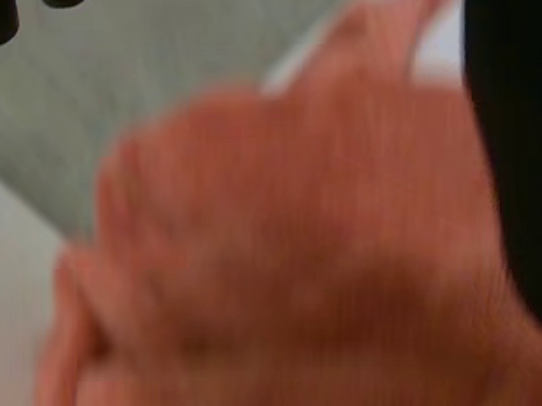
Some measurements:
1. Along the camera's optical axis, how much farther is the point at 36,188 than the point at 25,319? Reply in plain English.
Estimated 0.158 metres.
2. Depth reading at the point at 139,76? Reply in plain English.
About 0.552 metres from the camera.
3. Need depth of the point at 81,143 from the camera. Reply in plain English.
The point at 81,143 sits about 0.554 metres away.
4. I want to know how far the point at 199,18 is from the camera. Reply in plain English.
It's 0.553 metres away.
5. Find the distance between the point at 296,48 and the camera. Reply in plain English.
About 0.580 metres.
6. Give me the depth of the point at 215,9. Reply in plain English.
It's 0.555 metres away.
